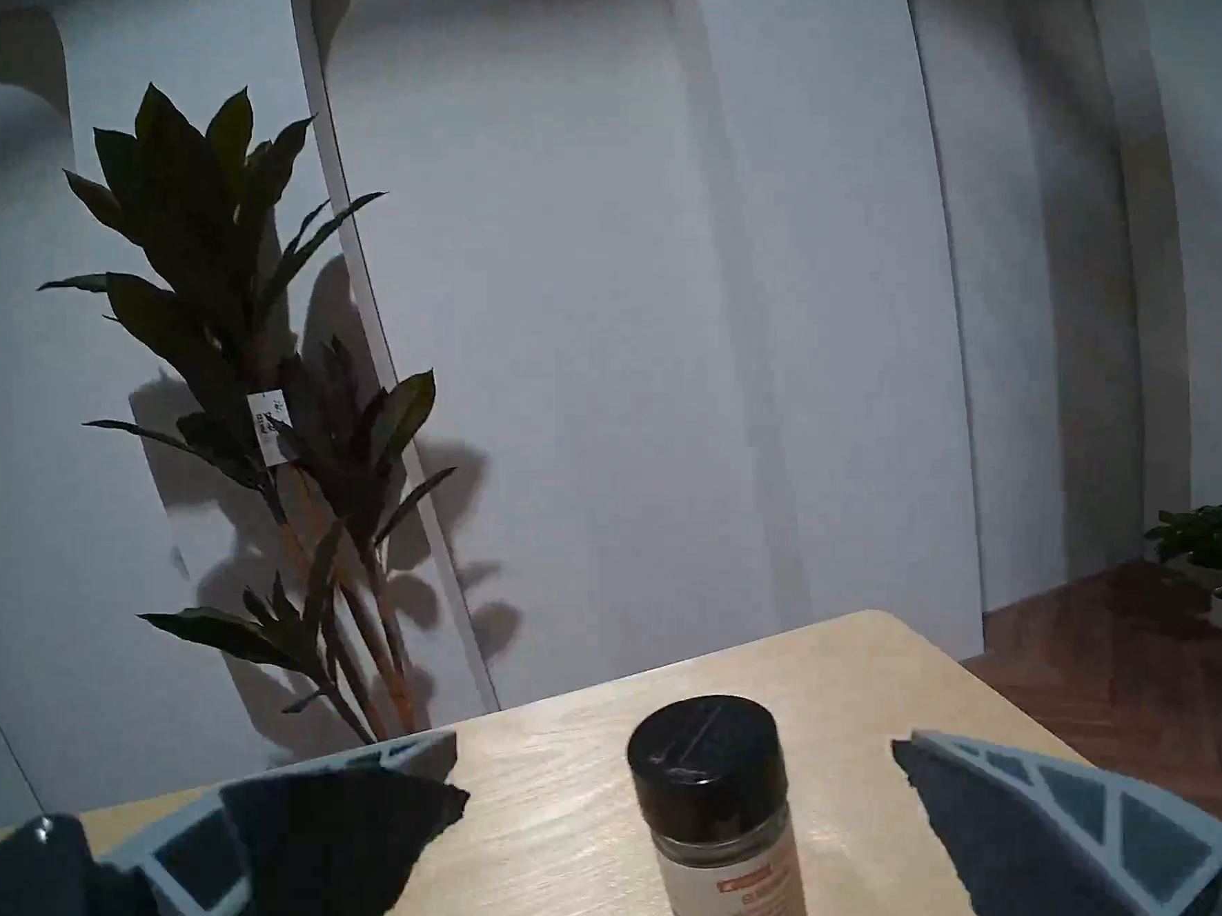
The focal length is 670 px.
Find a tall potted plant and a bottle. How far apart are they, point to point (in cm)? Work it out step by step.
Tall potted plant: pixel (189, 198), depth ≈ 87.7 cm
Bottle: pixel (704, 759), depth ≈ 17.2 cm
Gap in the image plane ≈ 96.2 cm
Depth gap = 87.7 - 17.2 = 70.5 cm
Total distance = sqrt(gap in the image plane^2 + depth gap^2) = sqrt(96.2^2 + 70.5^2) = 119.3 cm
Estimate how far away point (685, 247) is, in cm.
154.7
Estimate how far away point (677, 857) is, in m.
0.18
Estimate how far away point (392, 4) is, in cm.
126.0
